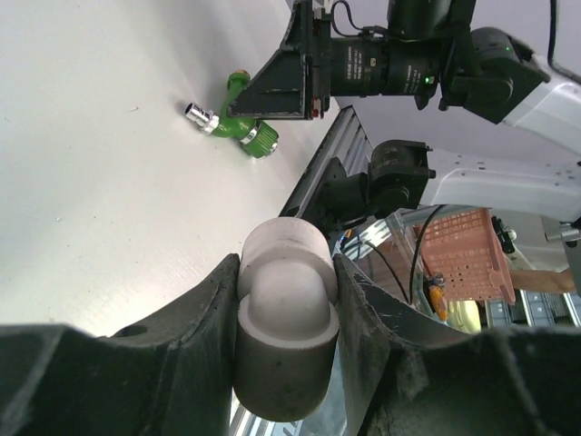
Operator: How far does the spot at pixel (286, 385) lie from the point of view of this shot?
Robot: approx. 102 millimetres
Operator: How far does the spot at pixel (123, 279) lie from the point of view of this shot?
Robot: approx. 245 millimetres
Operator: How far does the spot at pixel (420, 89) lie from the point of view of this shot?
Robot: approx. 346 millimetres
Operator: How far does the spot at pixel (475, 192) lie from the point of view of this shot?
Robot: approx. 436 millimetres
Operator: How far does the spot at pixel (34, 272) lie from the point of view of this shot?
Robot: approx. 202 millimetres
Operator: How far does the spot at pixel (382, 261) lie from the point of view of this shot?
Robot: approx. 672 millimetres
